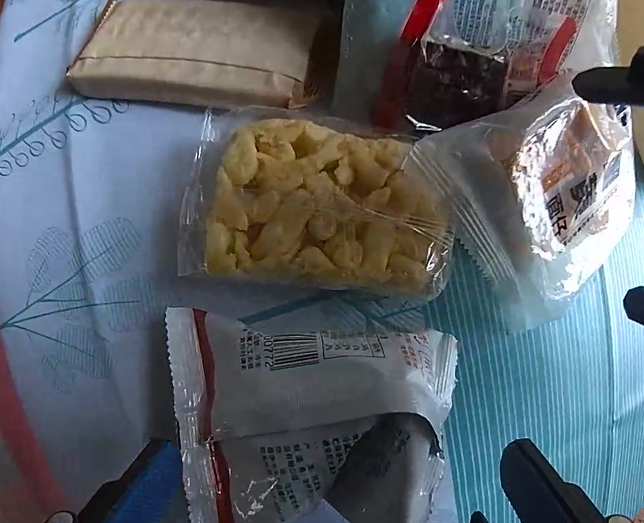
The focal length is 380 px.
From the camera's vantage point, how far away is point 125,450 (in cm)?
14.6

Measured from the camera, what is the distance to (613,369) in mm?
176

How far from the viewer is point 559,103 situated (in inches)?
4.57

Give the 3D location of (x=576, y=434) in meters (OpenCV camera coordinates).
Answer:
(0.150, 0.095, 0.171)

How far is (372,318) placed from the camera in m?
0.162

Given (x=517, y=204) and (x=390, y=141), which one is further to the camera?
(x=390, y=141)

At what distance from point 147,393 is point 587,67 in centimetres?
25.1

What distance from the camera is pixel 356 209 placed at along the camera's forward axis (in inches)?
5.29

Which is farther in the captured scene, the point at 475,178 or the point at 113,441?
the point at 113,441

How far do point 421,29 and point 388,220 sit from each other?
3.07 inches

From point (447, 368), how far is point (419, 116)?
99mm

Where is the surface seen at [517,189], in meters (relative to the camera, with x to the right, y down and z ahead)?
(0.066, -0.027, 0.118)

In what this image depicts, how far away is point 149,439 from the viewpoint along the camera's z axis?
147 millimetres

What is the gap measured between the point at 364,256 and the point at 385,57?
8.2 centimetres

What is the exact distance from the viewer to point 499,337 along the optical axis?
0.168m

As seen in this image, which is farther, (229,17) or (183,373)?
(229,17)

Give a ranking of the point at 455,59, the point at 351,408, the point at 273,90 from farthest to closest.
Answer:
the point at 273,90
the point at 455,59
the point at 351,408

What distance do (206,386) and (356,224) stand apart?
77mm

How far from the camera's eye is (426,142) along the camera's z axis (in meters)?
0.115

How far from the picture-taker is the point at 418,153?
0.115 meters

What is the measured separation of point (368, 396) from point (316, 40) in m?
0.151

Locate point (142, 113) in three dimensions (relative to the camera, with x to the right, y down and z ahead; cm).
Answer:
(-8.3, -7.3, 15.7)

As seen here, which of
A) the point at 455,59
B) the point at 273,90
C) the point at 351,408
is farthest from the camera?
the point at 273,90
